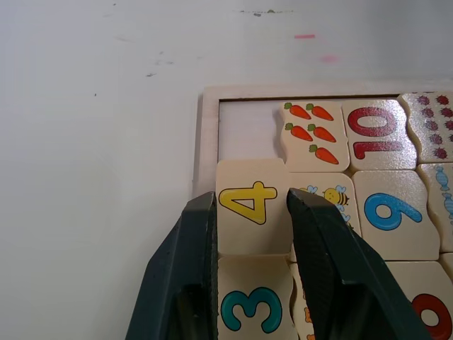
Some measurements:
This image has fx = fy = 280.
Depth reading at the tile at (397,227)? Measure in cm. Number only.
10.6

Let's figure out how wide the tile at (397,227) is. Measure in cm. Number only.
2.7

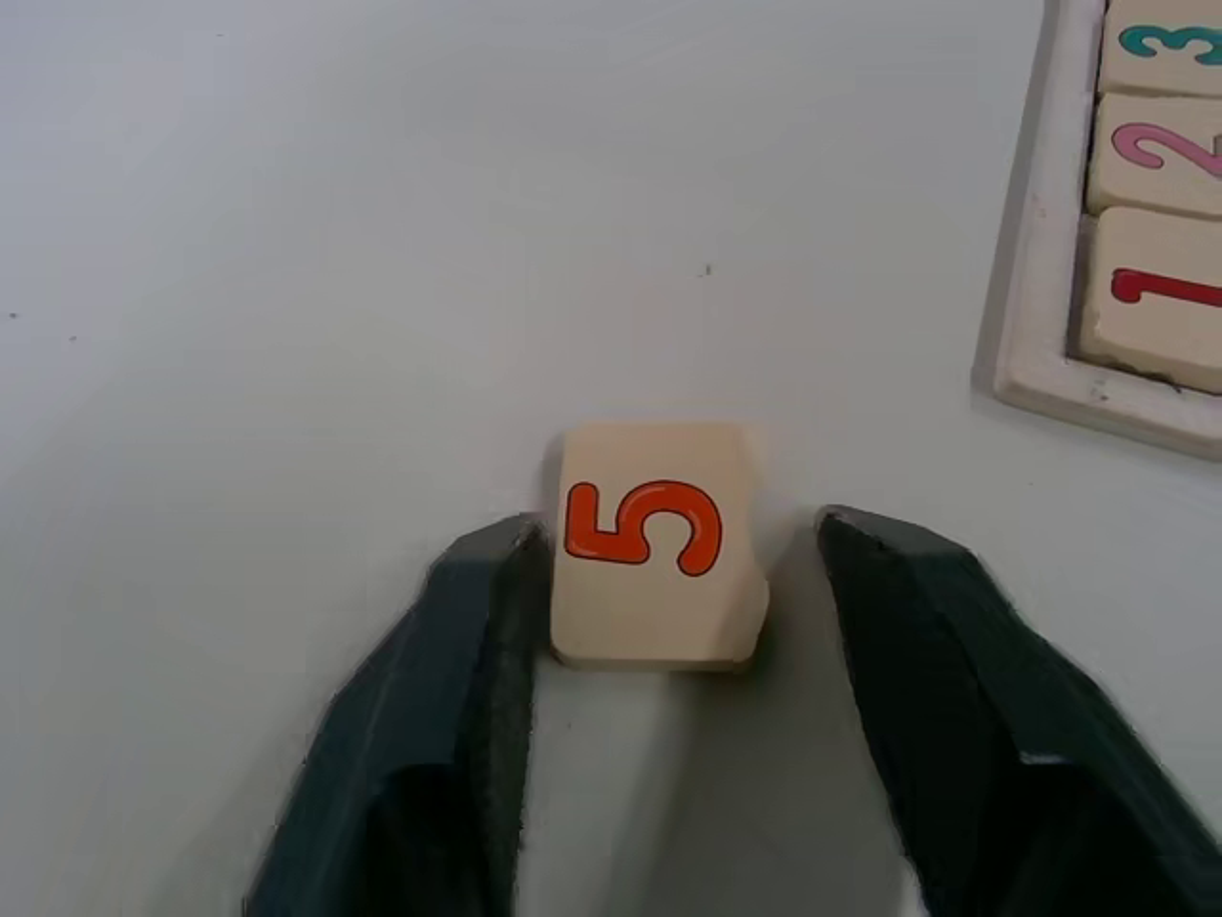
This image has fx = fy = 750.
Depth reading at the tile at (659,587)? Measure in cm. Number only.
9.7

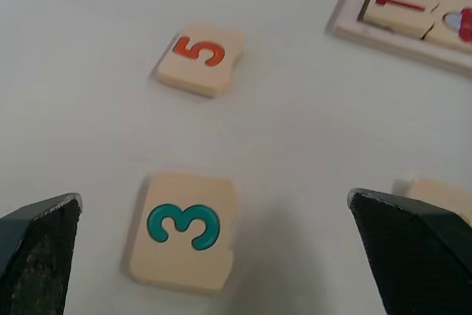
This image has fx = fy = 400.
Depth reading at the tile at (182,252)? Measure in cm. Number only.
11.2

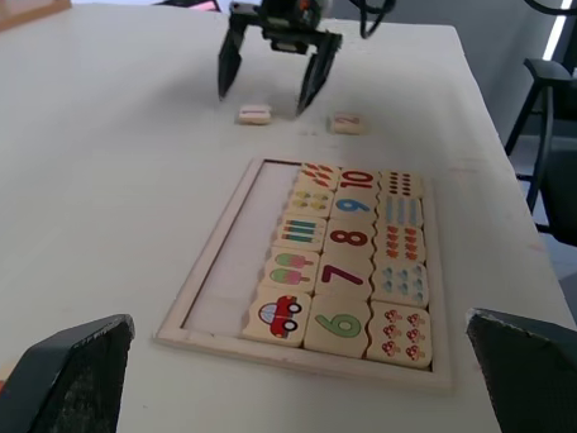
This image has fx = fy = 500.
Depth reading at the puzzle board at (318,271)? Measure in cm. Number only.
26.1

